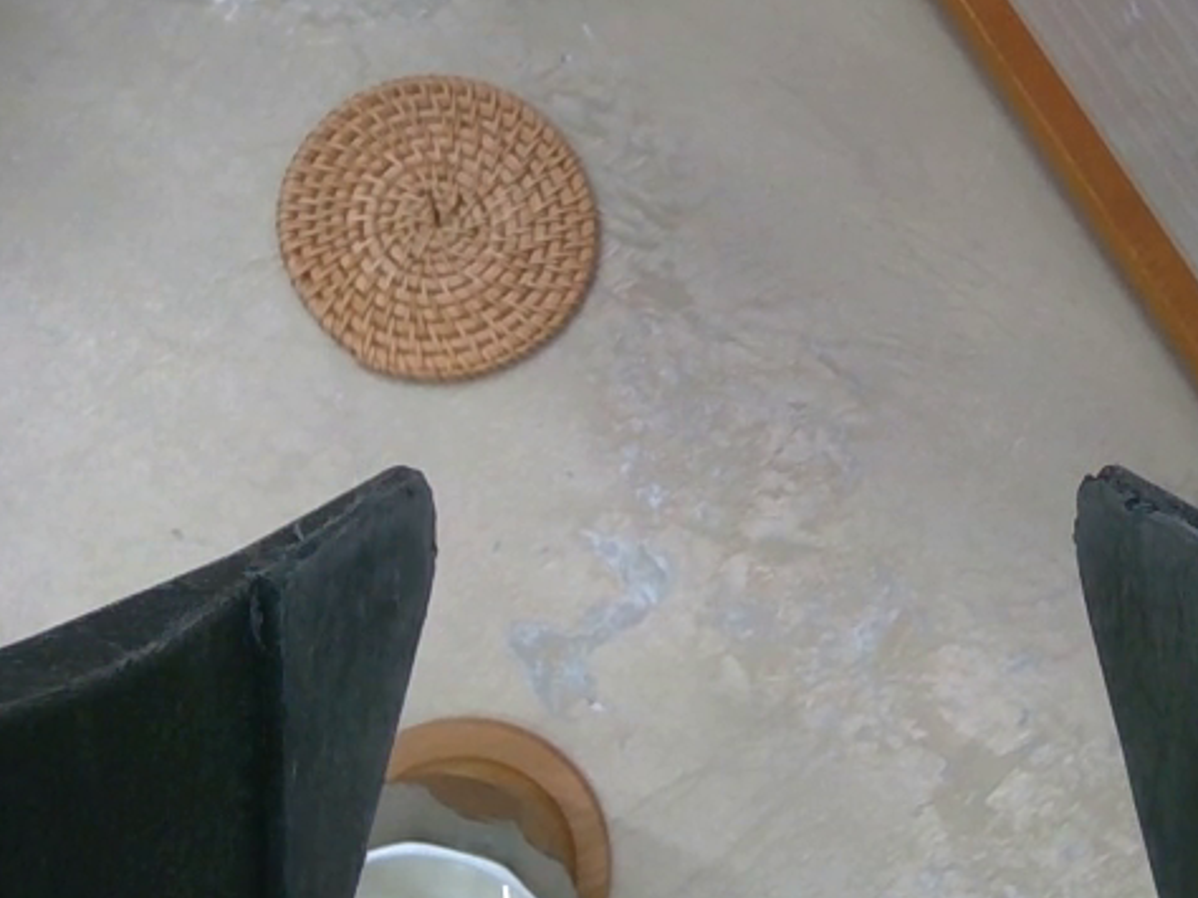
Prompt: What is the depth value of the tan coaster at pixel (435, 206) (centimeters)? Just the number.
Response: 34.7

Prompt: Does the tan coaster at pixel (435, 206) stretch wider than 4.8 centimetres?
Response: Yes

